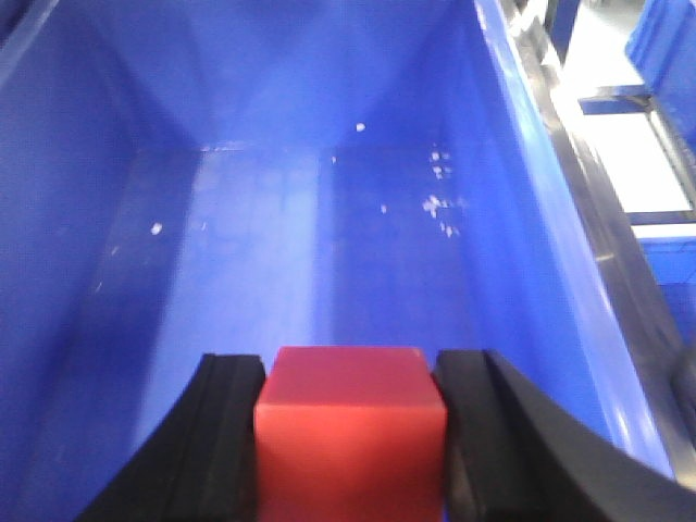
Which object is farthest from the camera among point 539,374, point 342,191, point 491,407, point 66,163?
point 342,191

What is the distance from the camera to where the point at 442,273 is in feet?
1.487

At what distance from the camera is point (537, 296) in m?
0.285

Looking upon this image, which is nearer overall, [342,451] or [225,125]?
[342,451]

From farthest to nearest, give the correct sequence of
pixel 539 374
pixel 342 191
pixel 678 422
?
1. pixel 342 191
2. pixel 678 422
3. pixel 539 374

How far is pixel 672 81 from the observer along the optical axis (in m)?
0.838

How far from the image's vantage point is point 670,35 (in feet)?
2.742

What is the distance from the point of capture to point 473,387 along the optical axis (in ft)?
0.326

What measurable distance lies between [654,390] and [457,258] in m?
0.171

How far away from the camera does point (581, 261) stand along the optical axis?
25.4 cm

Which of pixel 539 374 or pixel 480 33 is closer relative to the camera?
pixel 539 374

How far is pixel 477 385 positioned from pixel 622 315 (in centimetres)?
38.0

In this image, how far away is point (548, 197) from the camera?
10.99 inches

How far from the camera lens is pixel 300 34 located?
0.469 meters

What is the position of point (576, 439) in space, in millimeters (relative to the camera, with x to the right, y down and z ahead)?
(33, 29, 79)

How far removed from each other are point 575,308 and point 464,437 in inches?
6.88

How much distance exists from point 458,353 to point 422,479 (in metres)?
0.026

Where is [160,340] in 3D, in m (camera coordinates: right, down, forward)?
(-0.144, 0.075, 0.419)

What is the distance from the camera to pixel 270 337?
1.376 ft

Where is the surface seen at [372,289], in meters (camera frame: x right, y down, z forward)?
(0.021, 0.038, 0.445)

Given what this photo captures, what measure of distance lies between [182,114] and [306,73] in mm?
129

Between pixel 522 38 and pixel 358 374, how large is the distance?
2.177 feet

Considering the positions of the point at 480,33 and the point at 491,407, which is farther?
the point at 480,33
